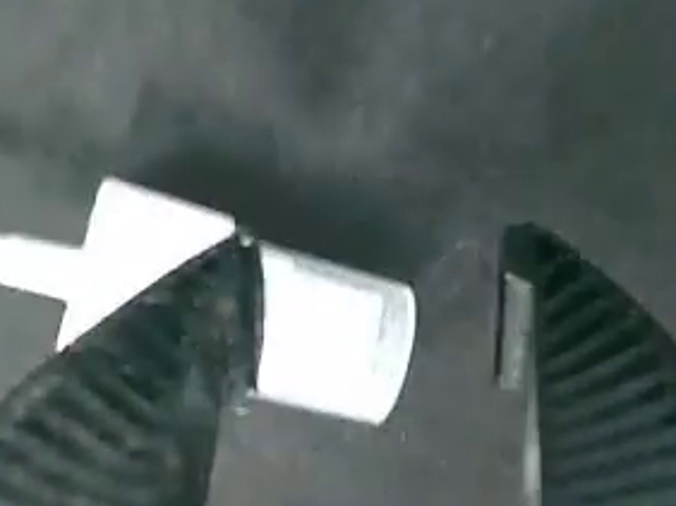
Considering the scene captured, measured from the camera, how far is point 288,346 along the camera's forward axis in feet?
0.47

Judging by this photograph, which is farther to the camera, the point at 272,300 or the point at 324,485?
the point at 324,485

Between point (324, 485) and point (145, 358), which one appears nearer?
point (145, 358)

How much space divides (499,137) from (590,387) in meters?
0.04

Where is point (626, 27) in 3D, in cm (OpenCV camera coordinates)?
(3.3, -2.6, 12.2)

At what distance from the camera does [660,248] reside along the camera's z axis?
0.14m

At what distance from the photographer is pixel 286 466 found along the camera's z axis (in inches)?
6.40

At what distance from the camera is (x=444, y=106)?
129 millimetres

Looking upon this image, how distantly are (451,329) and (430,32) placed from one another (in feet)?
0.14

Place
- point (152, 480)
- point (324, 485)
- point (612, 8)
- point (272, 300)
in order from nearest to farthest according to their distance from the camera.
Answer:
point (152, 480)
point (612, 8)
point (272, 300)
point (324, 485)

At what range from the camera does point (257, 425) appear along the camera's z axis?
0.16 metres

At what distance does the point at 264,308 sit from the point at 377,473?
3.8 cm

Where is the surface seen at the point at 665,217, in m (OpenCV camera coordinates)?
(0.040, -0.004, 0.135)

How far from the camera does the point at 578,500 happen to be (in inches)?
3.68

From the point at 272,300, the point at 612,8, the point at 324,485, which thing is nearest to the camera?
the point at 612,8

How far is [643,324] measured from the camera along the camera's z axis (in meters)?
0.11

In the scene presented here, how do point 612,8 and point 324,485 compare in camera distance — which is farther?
point 324,485

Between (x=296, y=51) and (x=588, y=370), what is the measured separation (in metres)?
0.05

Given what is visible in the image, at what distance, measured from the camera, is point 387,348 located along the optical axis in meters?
0.14

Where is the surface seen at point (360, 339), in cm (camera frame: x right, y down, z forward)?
(0.3, 1.1, 14.4)

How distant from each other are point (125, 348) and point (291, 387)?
1.59 inches

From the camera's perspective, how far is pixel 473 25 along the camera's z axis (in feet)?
0.40
